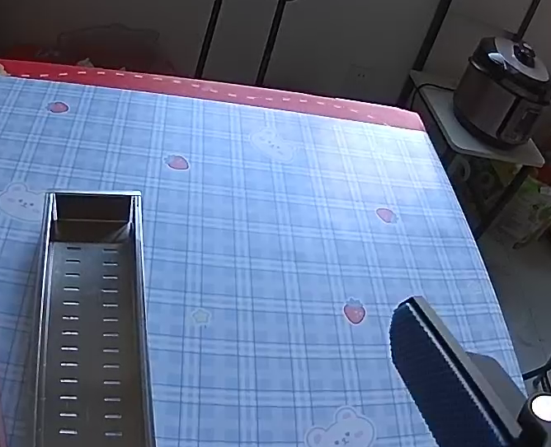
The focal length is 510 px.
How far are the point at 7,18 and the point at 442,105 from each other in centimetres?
134.1

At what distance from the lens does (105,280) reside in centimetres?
47.3

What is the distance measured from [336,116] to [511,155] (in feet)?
2.991

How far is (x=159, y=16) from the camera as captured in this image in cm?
132.4

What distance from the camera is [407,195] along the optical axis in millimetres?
674

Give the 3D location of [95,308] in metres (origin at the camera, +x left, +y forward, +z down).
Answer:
(0.166, 0.451, 0.083)

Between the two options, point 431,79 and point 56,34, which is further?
point 431,79

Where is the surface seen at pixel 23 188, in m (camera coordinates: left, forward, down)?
(0.278, 0.513, -0.035)

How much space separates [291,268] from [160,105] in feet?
0.972

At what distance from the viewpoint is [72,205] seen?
49.0cm

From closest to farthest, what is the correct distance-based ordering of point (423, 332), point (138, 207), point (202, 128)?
1. point (423, 332)
2. point (138, 207)
3. point (202, 128)

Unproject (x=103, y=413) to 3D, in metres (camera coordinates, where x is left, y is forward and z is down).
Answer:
(0.137, 0.390, 0.165)

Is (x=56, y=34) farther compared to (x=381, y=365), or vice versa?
(x=56, y=34)

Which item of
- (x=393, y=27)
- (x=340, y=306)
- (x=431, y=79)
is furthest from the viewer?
(x=431, y=79)

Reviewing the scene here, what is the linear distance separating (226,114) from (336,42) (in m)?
0.934

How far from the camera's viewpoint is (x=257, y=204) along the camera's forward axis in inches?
23.41

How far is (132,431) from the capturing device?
15.24 inches

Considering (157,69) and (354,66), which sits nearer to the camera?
(157,69)

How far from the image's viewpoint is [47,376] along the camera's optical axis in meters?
0.394

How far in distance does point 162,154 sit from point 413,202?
0.335 meters

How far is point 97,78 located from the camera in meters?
0.669

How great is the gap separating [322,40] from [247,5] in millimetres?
280

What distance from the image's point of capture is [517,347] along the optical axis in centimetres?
151.9
